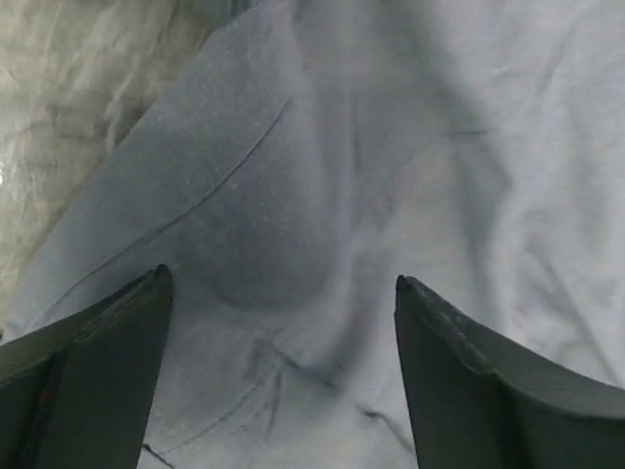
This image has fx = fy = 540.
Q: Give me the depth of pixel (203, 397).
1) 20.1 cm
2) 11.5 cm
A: 1
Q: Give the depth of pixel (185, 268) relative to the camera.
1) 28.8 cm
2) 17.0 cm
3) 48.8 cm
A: 2
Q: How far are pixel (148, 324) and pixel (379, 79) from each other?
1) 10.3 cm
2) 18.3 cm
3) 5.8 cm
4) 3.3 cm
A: 1
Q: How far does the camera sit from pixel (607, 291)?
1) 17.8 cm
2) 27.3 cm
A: 2
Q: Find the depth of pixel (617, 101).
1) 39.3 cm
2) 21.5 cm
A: 2
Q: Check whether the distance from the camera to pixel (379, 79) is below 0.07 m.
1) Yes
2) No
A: 2
